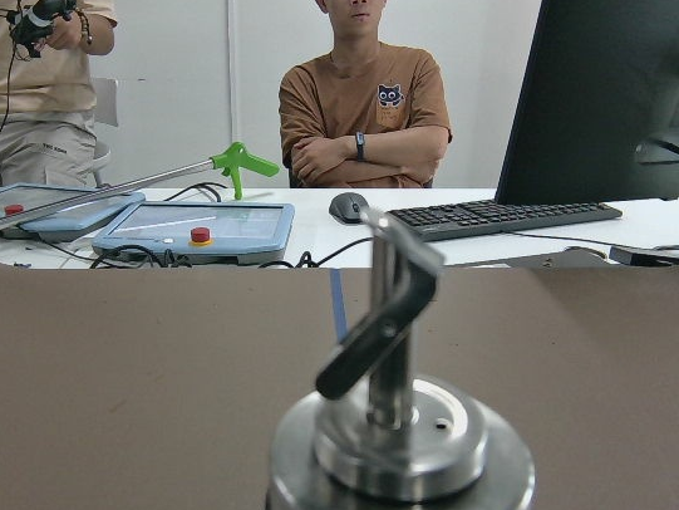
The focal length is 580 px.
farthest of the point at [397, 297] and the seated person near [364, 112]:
the seated person near [364, 112]
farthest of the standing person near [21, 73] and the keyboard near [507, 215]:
the standing person
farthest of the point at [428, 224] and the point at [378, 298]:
the point at [428, 224]
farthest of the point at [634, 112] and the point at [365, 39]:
the point at [365, 39]
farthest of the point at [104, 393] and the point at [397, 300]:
the point at [104, 393]
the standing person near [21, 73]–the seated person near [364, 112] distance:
0.893 meters
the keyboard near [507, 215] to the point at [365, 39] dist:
0.668 meters
